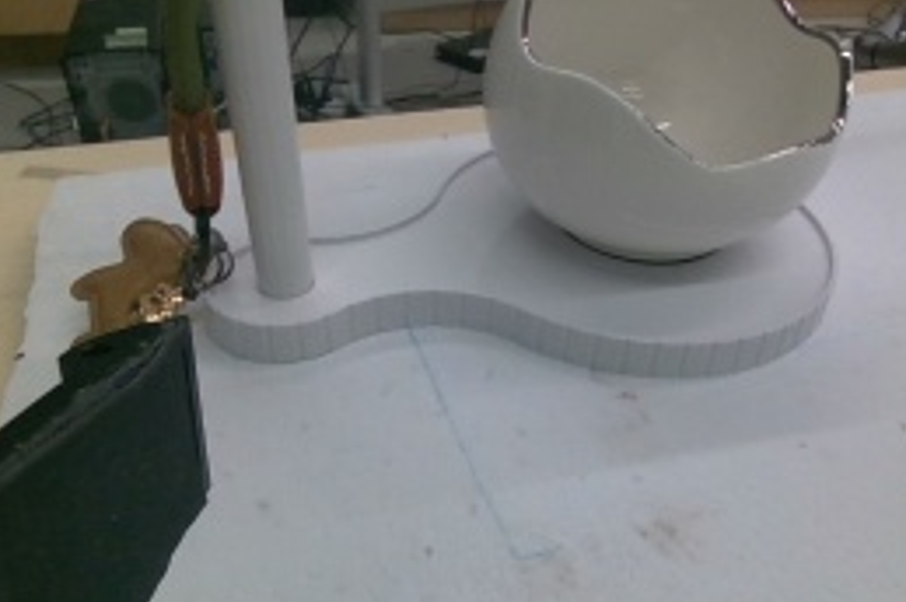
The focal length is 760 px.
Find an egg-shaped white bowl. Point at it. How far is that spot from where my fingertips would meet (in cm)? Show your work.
Where the fingertips would meet: at (554, 358), depth ≈ 11.4 cm
Egg-shaped white bowl: at (666, 89), depth ≈ 33.6 cm
Ahead = object depth - fingertip depth = 33.6 - 11.4 = 22.2 cm
Right of the fingertips ≈ 6.9 cm
Down from the fingertips ≈ -10.5 cm
Total distance = sqrt(ahead^2 + right^2 + down^2) = sqrt(22.2^2 + 6.9^2 + (-10.5)^2) = 25.5 cm
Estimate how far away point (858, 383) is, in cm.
27.0
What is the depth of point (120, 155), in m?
0.422
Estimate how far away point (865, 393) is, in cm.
26.6
